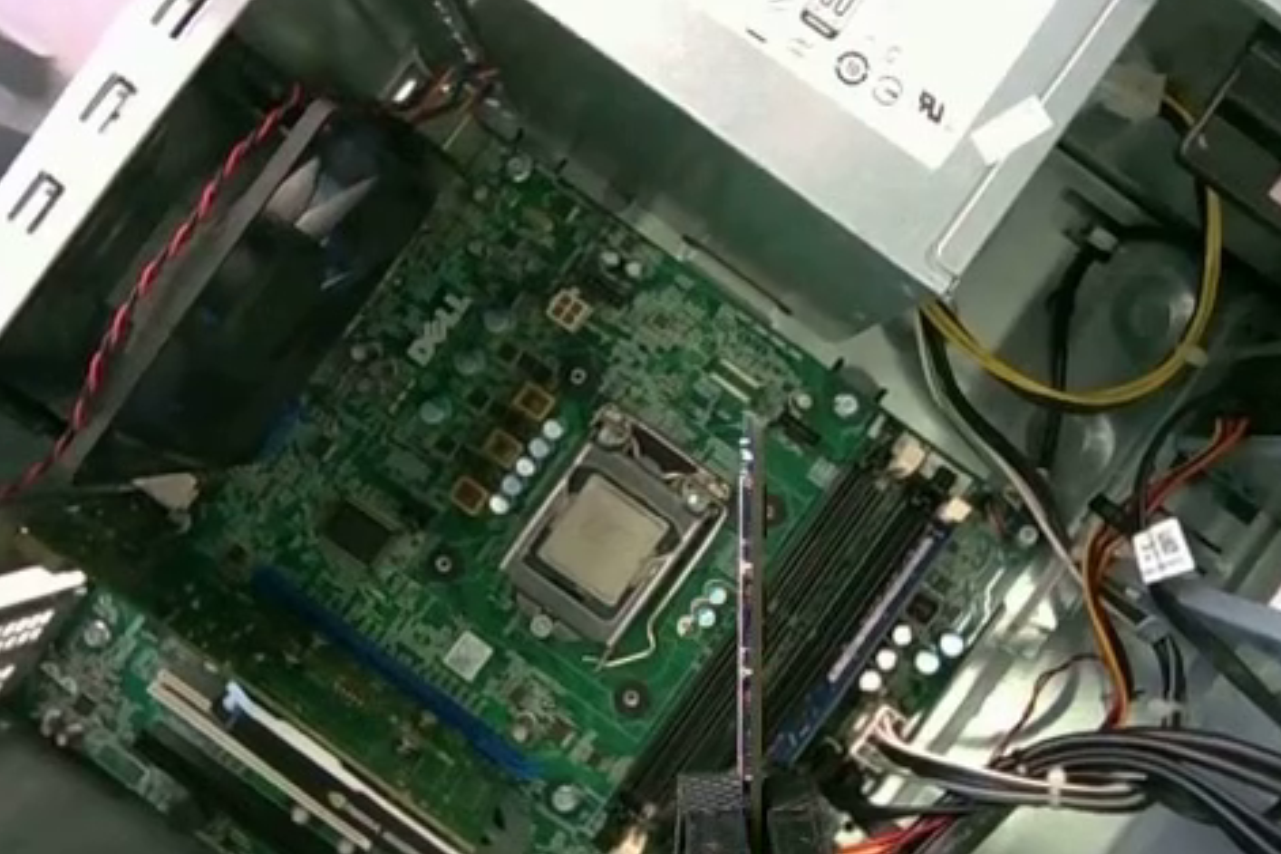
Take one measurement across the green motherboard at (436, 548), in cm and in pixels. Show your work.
Actual size ~ 24.1 cm
Edge pixels: (212, 844), (662, 250)
Size in pixels = sqrt((662 - 212)**2 + (844 - 250)**2) = 745 px
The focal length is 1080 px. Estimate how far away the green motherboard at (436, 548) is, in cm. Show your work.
Distance = focal length * actual size / size in pixels = 1080 * 24.1 / 745 = 34.9 cm
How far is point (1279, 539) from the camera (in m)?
0.358
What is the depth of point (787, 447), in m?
0.351
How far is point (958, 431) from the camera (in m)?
0.350
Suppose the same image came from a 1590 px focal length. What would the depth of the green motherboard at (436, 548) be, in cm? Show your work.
Distance = focal length * actual size / size in pixels = 1590 * 24.1 / 745 = 51.4 cm
